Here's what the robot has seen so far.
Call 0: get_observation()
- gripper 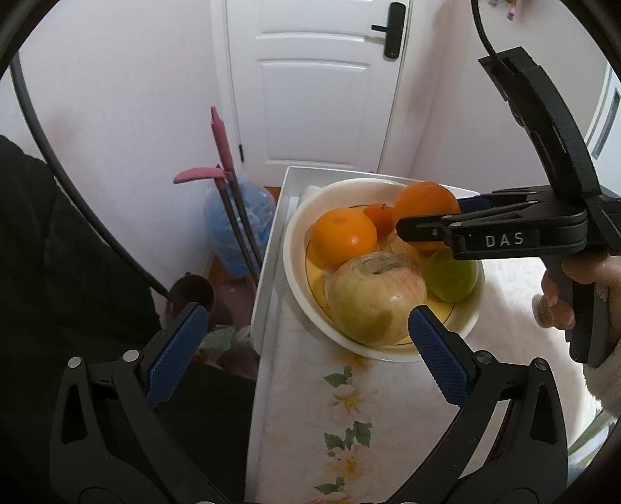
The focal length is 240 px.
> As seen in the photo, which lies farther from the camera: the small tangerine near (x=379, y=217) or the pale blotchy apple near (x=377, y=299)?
The small tangerine
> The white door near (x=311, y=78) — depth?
875 mm
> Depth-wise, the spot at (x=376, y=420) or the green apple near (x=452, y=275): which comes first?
The spot at (x=376, y=420)
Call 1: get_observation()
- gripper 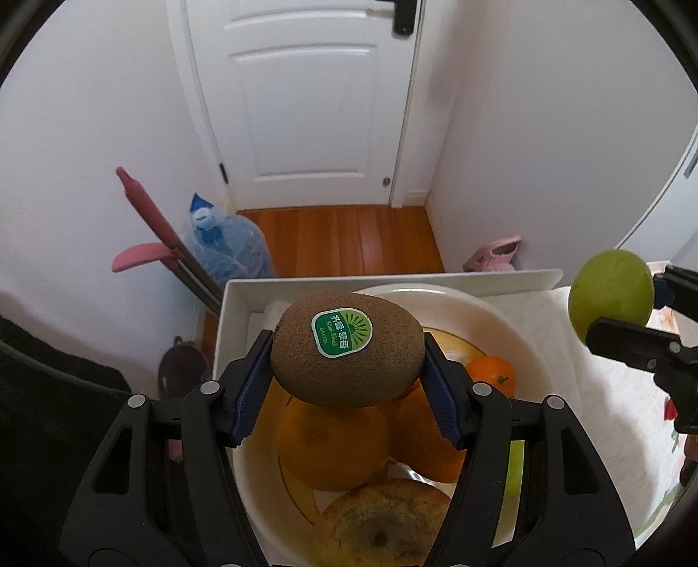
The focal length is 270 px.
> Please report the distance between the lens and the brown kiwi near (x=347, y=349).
83 mm
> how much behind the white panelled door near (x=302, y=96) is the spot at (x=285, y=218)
433 mm
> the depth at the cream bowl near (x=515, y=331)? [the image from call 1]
149 mm
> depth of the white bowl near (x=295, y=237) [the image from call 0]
211 mm
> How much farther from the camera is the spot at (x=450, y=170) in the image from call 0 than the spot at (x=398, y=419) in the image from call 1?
675 mm
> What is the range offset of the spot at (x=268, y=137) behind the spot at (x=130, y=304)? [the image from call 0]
822 mm
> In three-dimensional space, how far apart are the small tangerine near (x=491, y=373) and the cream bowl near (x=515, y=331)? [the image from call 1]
37 mm
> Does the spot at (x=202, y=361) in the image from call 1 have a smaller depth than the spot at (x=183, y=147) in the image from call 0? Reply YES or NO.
YES
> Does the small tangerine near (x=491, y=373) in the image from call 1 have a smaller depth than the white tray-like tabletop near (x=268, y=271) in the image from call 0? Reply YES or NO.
YES
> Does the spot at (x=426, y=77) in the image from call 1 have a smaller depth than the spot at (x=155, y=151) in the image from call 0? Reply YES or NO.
NO
